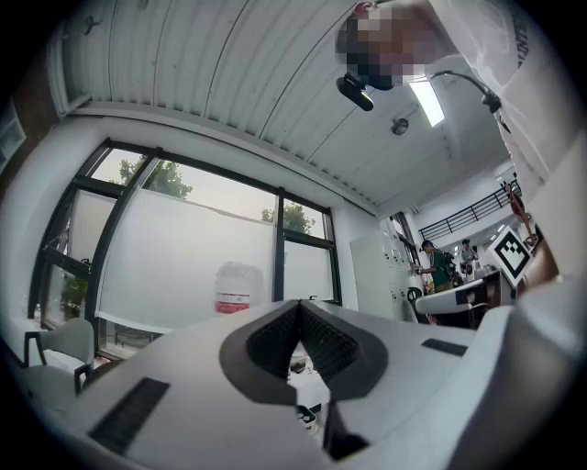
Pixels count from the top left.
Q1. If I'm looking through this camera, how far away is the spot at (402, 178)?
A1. Maybe 82.7 in.

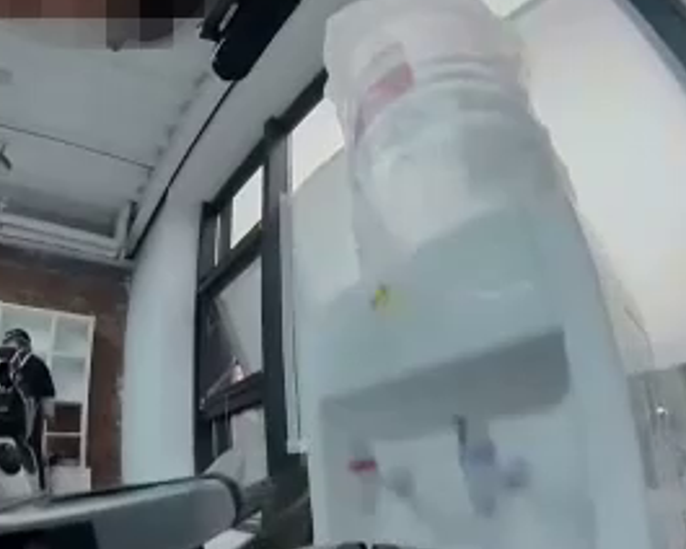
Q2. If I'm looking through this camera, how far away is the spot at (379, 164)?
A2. Maybe 17.6 in.

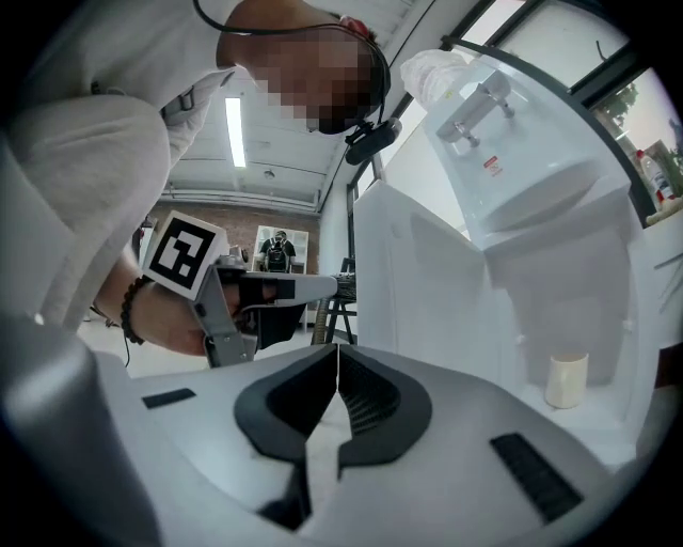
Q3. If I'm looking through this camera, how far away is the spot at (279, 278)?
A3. Maybe 5.5 in.

